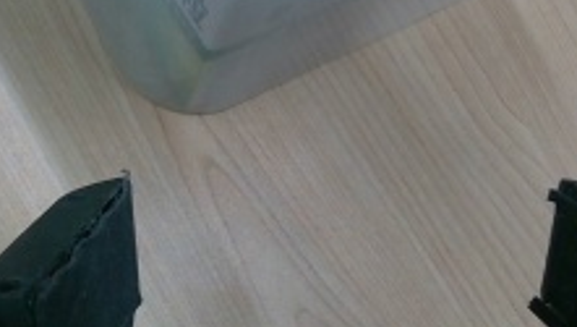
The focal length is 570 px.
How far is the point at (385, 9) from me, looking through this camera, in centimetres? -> 20.1 centimetres from the camera.
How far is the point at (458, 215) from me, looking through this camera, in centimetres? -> 22.1 centimetres from the camera.
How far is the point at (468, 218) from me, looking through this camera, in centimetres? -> 22.3 centimetres from the camera.
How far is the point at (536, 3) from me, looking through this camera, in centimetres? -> 26.7 centimetres from the camera.
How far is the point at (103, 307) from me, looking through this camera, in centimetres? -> 8.3 centimetres from the camera.
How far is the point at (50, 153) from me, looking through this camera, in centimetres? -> 17.8 centimetres from the camera.
